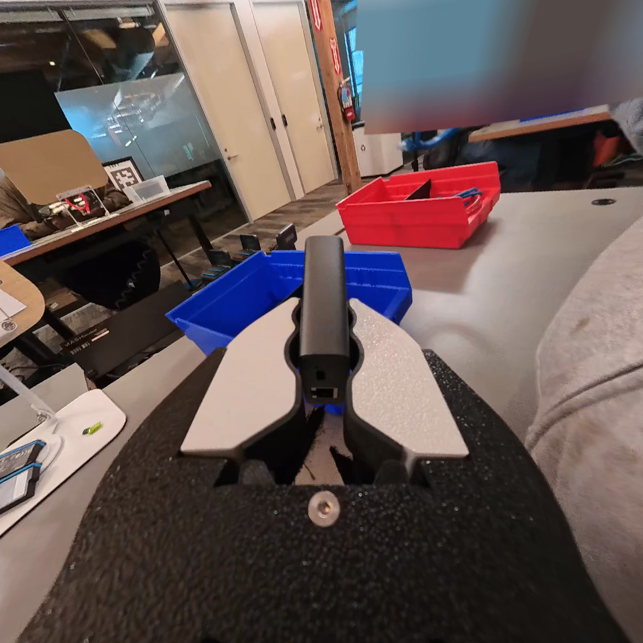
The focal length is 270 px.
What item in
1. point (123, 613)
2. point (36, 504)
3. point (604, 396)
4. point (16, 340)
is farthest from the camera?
point (16, 340)

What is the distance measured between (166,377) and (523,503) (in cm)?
49.7

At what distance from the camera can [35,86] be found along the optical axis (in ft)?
3.401

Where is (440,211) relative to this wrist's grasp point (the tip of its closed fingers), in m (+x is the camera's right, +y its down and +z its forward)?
(0.219, -0.193, 0.352)

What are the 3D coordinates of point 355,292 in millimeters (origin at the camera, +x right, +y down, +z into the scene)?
(54, -47, 434)

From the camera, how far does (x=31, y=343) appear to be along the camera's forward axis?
1.412 meters

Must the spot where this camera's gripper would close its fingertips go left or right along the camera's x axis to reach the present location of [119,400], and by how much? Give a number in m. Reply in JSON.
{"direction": "left", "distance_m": 0.325}

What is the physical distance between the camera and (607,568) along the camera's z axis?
5.28 inches

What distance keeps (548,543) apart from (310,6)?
4361 mm

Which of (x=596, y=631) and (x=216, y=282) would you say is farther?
(x=216, y=282)

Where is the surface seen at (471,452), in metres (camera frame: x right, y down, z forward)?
(0.035, 0.031, 0.063)

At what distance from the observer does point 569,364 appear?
0.155 meters

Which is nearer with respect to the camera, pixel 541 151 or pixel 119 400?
pixel 119 400

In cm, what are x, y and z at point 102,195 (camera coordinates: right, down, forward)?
(-145.0, -83.6, 179.0)

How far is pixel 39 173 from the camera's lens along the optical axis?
1.180 m

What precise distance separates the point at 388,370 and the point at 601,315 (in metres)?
0.148

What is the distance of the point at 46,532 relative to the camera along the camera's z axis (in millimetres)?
287

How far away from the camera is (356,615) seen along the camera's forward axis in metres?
0.038

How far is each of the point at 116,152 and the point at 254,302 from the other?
3.805 m

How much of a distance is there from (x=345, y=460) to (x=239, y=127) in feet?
15.647

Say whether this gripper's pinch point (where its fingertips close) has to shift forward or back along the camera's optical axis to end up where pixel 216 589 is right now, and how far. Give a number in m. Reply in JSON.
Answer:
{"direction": "back", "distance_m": 0.103}

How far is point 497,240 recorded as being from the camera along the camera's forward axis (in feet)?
1.699

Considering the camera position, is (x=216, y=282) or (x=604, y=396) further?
(x=216, y=282)

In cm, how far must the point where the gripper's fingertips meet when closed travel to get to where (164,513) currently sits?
10.7

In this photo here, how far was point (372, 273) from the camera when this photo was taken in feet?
1.309

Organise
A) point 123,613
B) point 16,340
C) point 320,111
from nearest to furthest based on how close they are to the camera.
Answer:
1. point 123,613
2. point 16,340
3. point 320,111

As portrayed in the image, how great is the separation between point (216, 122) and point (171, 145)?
2.357 feet
